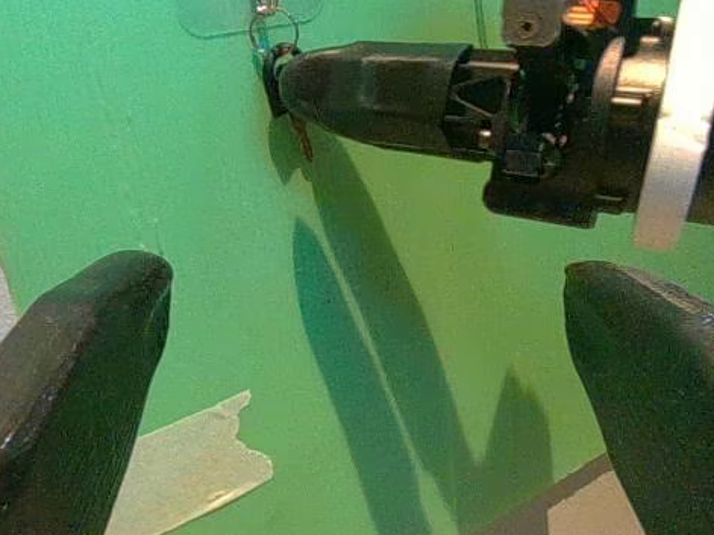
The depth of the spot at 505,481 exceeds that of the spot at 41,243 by 146 mm.
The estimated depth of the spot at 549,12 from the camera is 133 mm.
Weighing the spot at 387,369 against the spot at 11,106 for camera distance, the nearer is the spot at 11,106.
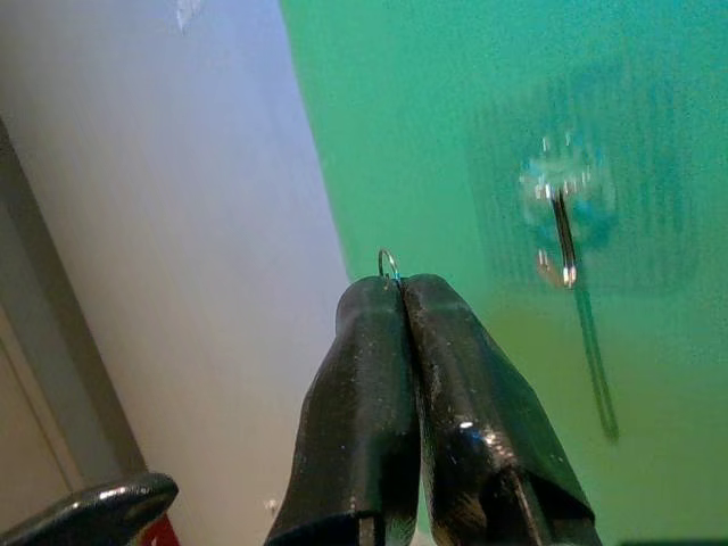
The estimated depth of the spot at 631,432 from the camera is 123 mm.
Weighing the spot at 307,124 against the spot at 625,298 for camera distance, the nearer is the spot at 625,298.
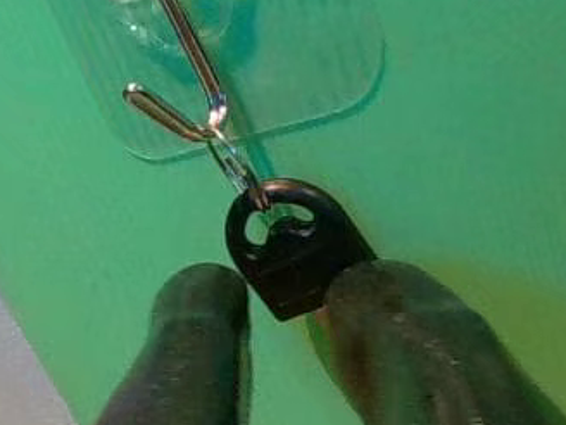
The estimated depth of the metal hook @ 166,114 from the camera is 111 mm.
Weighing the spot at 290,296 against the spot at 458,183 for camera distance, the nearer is the spot at 458,183.
